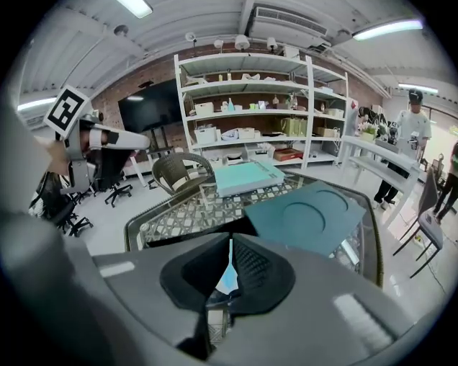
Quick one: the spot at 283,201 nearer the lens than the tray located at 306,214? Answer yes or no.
No
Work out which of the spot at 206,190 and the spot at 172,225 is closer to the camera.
The spot at 172,225
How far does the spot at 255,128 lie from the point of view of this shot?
199.1 cm
